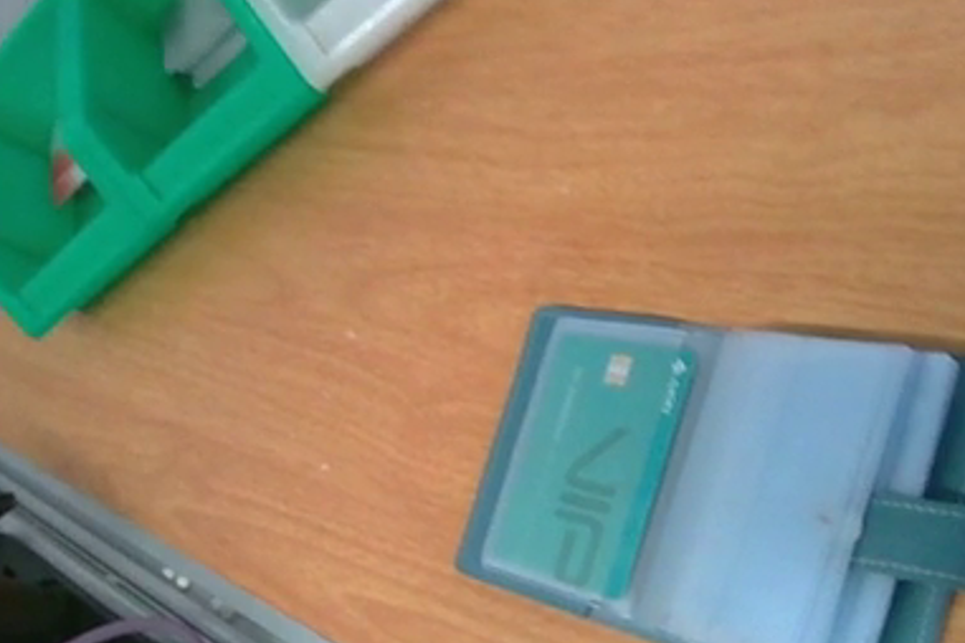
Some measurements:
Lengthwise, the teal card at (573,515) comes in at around 88 mm.
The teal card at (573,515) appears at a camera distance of 336 mm.
